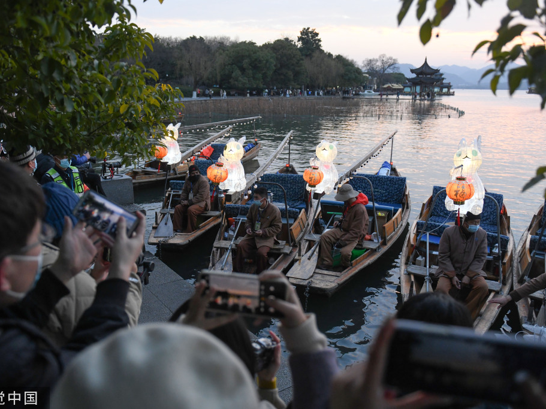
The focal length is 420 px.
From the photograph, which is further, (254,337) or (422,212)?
(422,212)

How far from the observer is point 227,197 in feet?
33.3

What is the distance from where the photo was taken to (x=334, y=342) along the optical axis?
660 centimetres

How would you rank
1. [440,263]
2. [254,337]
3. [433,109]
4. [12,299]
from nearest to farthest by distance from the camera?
1. [12,299]
2. [254,337]
3. [440,263]
4. [433,109]

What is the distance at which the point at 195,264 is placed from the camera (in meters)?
9.28

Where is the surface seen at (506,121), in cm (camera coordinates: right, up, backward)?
(2288, 818, -4171)

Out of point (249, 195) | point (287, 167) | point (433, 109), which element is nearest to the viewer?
point (249, 195)

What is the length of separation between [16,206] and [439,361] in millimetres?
1169

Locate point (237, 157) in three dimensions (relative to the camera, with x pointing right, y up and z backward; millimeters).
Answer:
(-782, 1030, -9180)

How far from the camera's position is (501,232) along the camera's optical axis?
8.95 meters

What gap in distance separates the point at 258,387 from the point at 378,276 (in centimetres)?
732

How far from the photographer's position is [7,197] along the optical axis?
1.19 meters

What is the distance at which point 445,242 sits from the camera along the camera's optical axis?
250 inches

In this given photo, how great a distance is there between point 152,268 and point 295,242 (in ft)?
17.0

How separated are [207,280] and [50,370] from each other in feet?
1.72

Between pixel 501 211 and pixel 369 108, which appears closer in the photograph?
pixel 501 211

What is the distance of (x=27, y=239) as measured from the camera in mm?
1250

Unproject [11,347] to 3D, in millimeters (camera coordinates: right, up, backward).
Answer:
(-707, -386, -1134)

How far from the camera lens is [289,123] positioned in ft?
122

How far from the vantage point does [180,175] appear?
15.4 metres

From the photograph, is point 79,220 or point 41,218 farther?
point 79,220

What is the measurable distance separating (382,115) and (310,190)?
35.6m

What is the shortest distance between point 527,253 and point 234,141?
6121 mm
